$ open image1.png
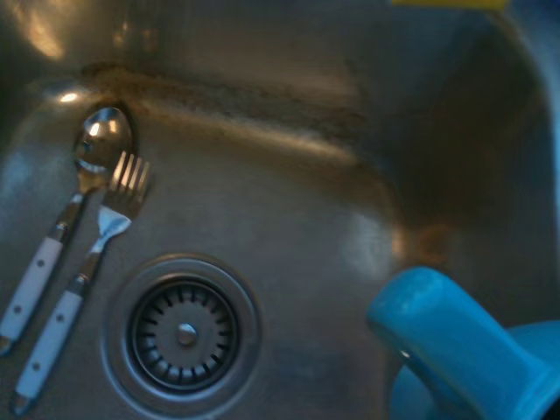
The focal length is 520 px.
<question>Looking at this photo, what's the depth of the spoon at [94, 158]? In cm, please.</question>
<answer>43.4cm.</answer>
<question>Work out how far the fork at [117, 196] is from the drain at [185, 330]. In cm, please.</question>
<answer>12.2cm.</answer>
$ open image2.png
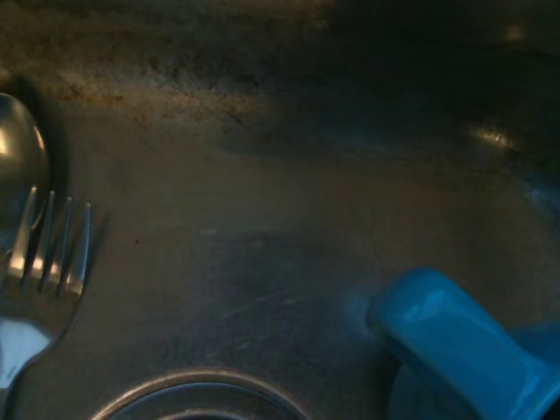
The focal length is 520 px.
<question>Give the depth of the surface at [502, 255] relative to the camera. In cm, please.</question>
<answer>23.1cm.</answer>
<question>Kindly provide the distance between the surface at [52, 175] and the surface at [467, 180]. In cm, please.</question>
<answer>17.6cm.</answer>
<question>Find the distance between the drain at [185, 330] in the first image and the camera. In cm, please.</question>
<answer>41.0cm.</answer>
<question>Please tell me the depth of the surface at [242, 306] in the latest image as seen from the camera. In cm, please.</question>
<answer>21.5cm.</answer>
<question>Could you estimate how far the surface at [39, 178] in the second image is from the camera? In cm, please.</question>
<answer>20.5cm.</answer>
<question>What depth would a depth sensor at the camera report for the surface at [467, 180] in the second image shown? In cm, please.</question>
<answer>23.5cm.</answer>
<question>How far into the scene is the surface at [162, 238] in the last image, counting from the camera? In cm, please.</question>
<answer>21.6cm.</answer>
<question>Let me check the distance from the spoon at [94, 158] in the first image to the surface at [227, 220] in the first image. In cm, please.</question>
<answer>12.0cm.</answer>
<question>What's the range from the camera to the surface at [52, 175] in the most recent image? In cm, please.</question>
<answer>21.3cm.</answer>
